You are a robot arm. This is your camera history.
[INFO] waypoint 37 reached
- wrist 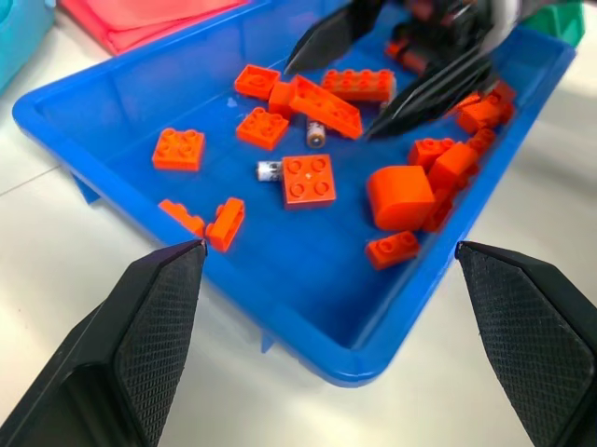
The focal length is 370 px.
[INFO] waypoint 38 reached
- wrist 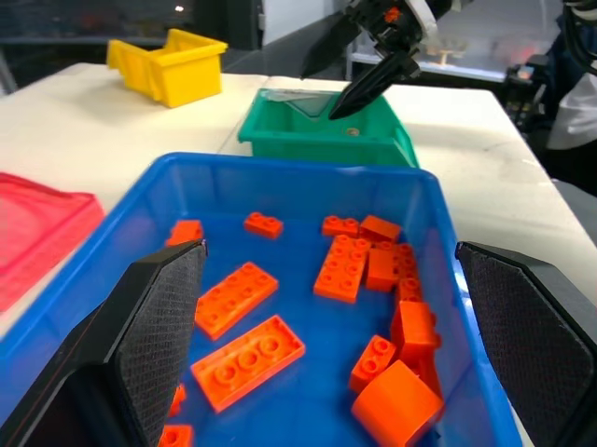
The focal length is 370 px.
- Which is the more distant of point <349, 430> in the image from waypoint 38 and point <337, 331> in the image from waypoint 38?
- Point <337, 331> in the image from waypoint 38
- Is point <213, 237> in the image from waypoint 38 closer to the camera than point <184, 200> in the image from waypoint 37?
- Nope
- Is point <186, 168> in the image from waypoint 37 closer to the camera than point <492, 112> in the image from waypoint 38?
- Yep
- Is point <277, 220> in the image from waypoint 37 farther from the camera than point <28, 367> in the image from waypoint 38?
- Yep
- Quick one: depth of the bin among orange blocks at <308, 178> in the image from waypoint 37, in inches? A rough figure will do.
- Around 9in
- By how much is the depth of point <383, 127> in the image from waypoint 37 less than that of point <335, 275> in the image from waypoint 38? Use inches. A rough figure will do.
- 4in
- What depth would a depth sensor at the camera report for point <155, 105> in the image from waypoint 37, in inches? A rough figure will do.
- Around 10in
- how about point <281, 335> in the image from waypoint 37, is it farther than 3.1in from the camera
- Yep
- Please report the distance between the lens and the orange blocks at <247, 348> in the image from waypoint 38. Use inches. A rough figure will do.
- Around 9in
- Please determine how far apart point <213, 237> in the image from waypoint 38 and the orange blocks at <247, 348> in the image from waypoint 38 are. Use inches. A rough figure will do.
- Around 5in
